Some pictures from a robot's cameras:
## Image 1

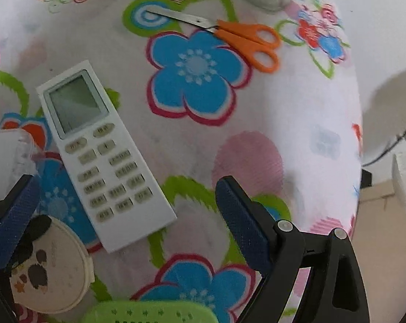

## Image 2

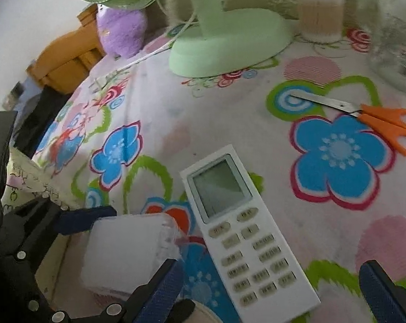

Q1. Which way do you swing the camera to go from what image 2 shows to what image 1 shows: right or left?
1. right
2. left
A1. 1

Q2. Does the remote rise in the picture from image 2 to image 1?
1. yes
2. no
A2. 1

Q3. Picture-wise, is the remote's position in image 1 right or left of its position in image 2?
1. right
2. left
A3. 2

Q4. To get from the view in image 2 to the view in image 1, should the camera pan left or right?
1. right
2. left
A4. 1

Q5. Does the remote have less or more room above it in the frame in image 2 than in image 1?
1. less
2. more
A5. 2

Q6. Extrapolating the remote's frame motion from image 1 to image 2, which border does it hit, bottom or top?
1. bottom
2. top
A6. 1

